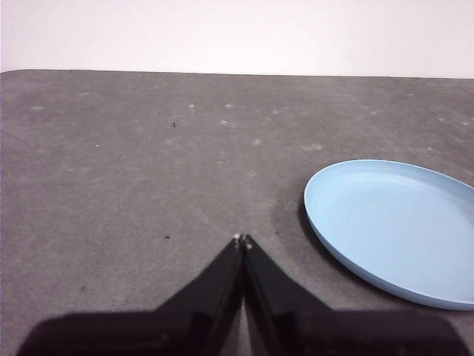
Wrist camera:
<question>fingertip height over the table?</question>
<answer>The tips are 117 millimetres up.</answer>
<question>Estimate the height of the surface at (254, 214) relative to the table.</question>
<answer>It's 0 millimetres up.</answer>
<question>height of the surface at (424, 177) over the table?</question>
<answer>Its height is 19 millimetres.</answer>
